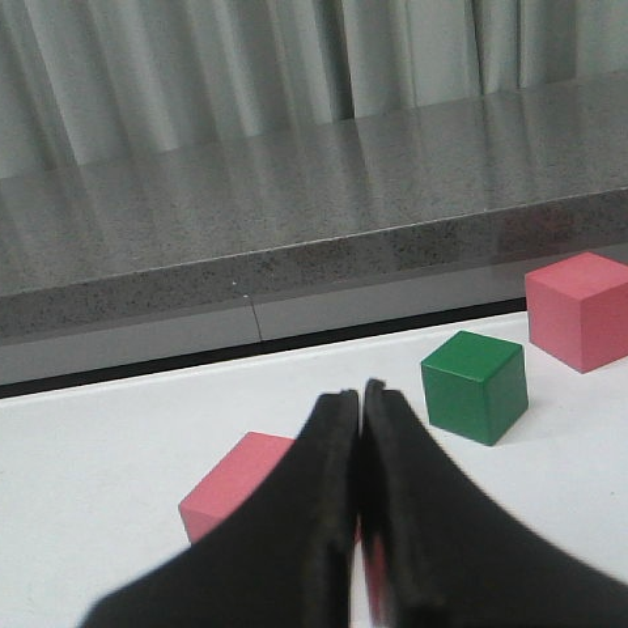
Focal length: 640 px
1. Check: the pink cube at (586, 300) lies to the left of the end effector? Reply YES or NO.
NO
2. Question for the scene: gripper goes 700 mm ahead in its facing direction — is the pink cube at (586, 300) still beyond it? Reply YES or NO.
NO
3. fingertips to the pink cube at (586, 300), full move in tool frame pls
158 mm to the right, then 89 mm down, then 306 mm forward
